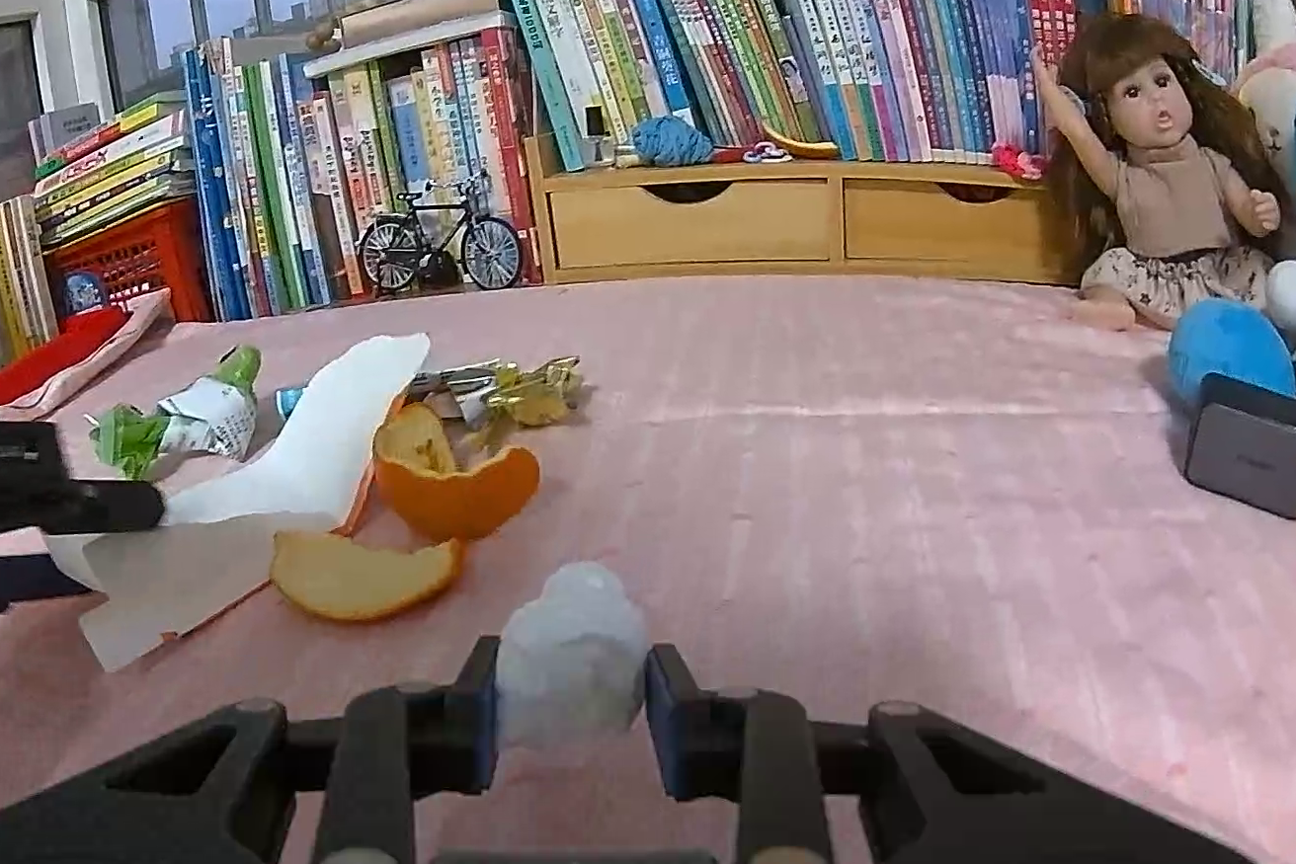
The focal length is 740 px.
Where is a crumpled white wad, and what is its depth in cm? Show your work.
Position in the image: (573, 652)
Edge pixels: (498, 658), (646, 654)
Size in the image = sqrt((646 - 498)^2 + (658 - 654)^2) = 148 px
Actual size ≈ 2.5 cm
Distance = focal length * actual size / size in the image = 740 * 2.5 / 148 = 12.5 cm
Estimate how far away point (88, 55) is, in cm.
79.1
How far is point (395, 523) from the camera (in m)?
0.28
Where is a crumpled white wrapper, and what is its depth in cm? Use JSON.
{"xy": [214, 419], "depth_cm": 34.5}
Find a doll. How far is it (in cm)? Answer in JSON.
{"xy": [1167, 178], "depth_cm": 35.8}
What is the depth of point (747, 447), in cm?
30.9
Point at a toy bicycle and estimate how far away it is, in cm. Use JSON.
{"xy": [442, 242], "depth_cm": 66.3}
